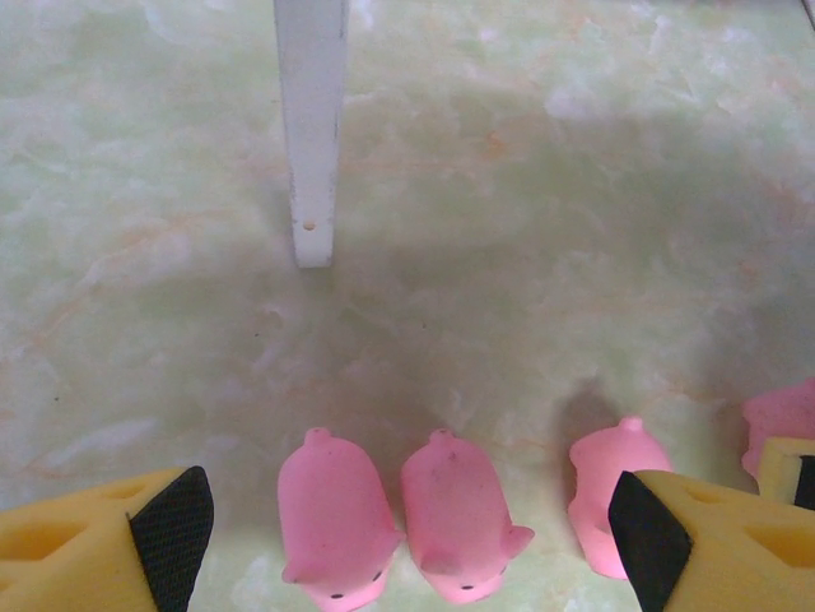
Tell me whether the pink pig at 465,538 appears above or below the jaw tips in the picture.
In the picture, the pink pig at 465,538 is below the jaw tips.
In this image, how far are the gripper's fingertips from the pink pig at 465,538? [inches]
That's about 2.2 in.
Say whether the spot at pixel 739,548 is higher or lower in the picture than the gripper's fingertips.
In the picture, the spot at pixel 739,548 appears lower than the gripper's fingertips.
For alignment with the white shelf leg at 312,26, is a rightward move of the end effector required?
no
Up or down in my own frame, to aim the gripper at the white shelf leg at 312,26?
You'd move up.
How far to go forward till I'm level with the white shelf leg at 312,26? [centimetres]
Around 2.4 cm forward.
